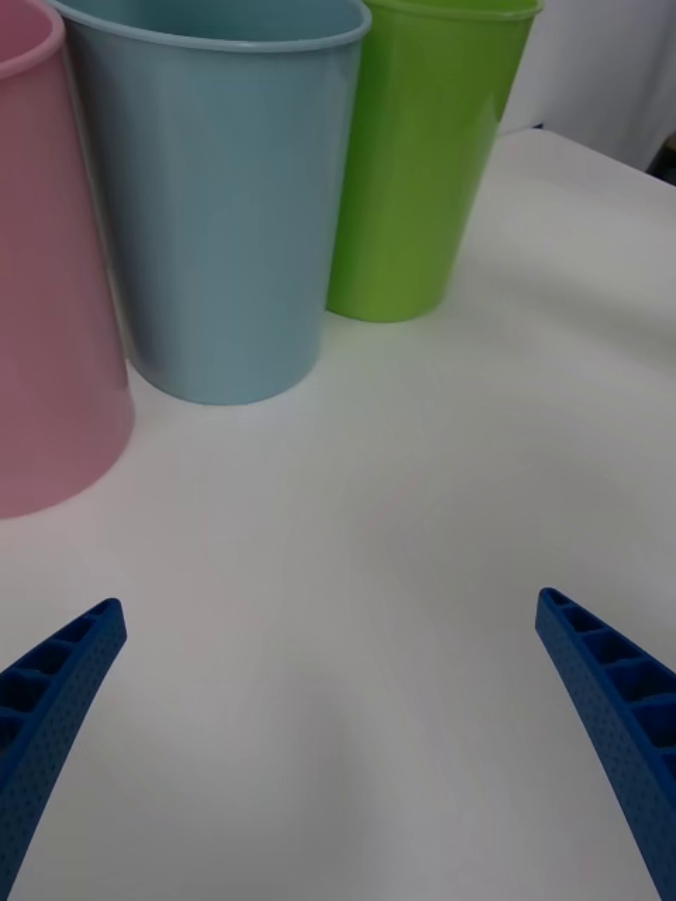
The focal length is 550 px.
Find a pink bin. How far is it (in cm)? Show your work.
Position in the image: (64, 392)
Edge pixels: (66, 80), (66, 497)
Size in the image = 497 - 80 = 417 px
Physical size ≈ 20.5 cm
Distance = focal length * physical size / size in the image = 550 * 20.5 / 417 = 27.0 cm
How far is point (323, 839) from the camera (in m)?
0.23
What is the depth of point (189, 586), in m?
0.29
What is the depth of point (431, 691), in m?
0.27
